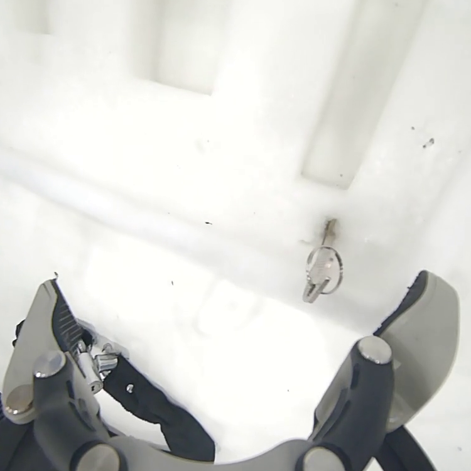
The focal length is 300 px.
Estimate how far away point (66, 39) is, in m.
0.156
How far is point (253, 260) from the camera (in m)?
0.156
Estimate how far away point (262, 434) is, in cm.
26.3
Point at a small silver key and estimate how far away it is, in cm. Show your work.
Pixel: (321, 264)
Opposite edges: (307, 259), (342, 263)
Size in pixels = sqrt((342 - 307)^2 + (263 - 259)^2) = 35 px
Actual size ≈ 1.6 cm
Distance = focal length * actual size / size in pixels = 300 * 1.6 / 35 = 13.7 cm
